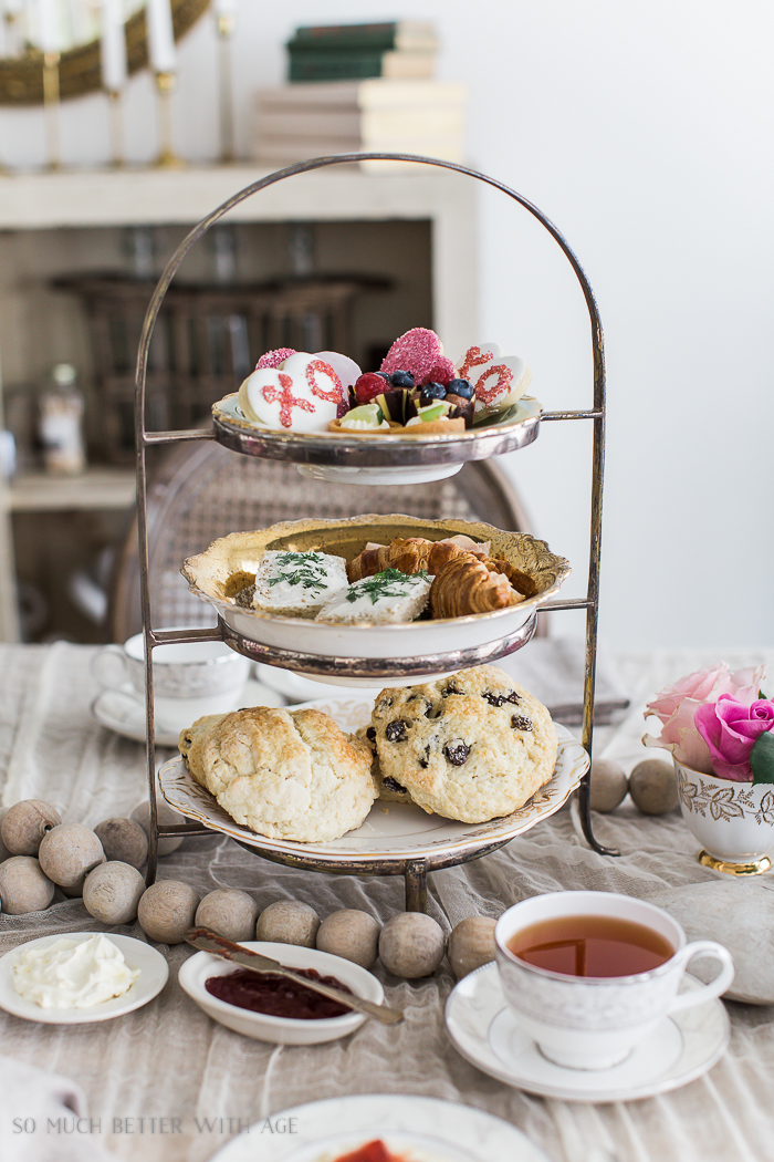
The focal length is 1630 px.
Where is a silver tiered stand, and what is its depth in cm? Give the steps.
Pixel: (355, 456)
Endpoints: (361, 154), (407, 909)
Size in pixels = sqrt((407 - 361)^2 + (909 - 154)^2) = 756 px
Real size ≈ 44.5 cm
Depth = focal length * real size / size in pixels = 1630 * 44.5 / 756 = 95.9 cm
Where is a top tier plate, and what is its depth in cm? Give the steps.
Pixel: (377, 448)
Endpoints: (219, 442), (535, 437)
Size in pixels = sqrt((535 - 219)^2 + (442 - 437)^2) = 316 px
Real size ≈ 17.9 cm
Depth = focal length * real size / size in pixels = 1630 * 17.9 / 316 = 92.3 cm
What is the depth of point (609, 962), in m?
0.85
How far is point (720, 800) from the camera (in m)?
1.02
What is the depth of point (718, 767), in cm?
102.6
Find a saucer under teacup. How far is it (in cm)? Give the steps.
Pixel: (547, 1078)
Endpoints: (448, 1031), (718, 1060)
Size in pixels = sqrt((718 - 448)^2 + (1060 - 1031)^2) = 272 px
Real size ≈ 14.1 cm
Depth = focal length * real size / size in pixels = 1630 * 14.1 / 272 = 84.5 cm
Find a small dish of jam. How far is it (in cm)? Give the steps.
Pixel: (280, 994)
Endpoints: (180, 984), (382, 1000)
Size in pixels = sqrt((382 - 180)^2 + (1000 - 984)^2) = 203 px
Real size ≈ 11.1 cm
Depth = focal length * real size / size in pixels = 1630 * 11.1 / 203 = 89.1 cm
